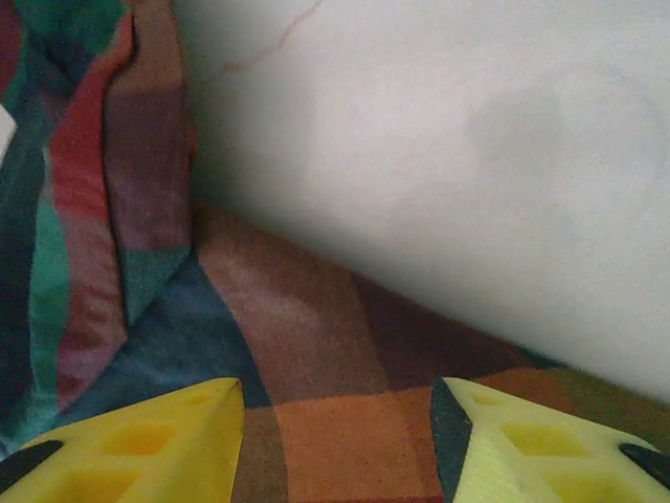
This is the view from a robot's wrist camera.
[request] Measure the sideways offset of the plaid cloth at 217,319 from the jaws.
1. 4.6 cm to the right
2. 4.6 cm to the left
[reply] 2
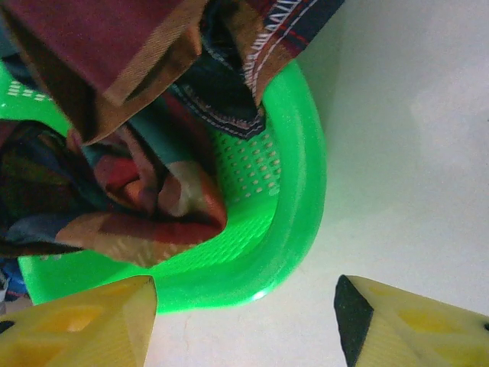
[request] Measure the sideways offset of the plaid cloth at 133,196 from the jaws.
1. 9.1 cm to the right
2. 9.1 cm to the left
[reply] 2
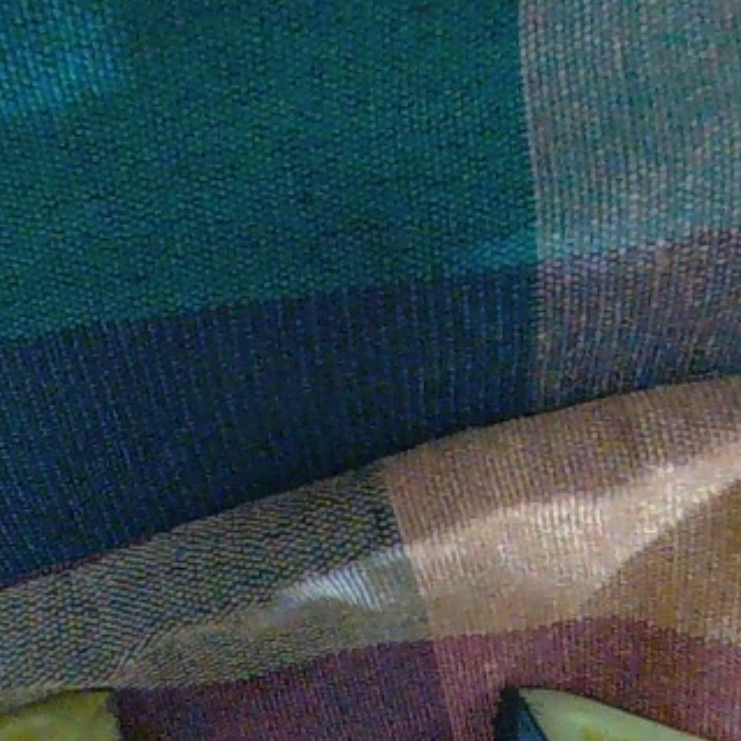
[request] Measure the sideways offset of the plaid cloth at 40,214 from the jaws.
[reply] 2.0 cm to the left
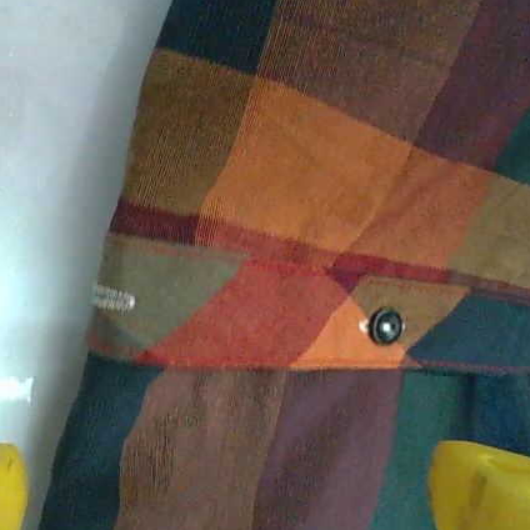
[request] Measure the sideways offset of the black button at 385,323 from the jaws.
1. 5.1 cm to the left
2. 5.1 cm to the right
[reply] 2
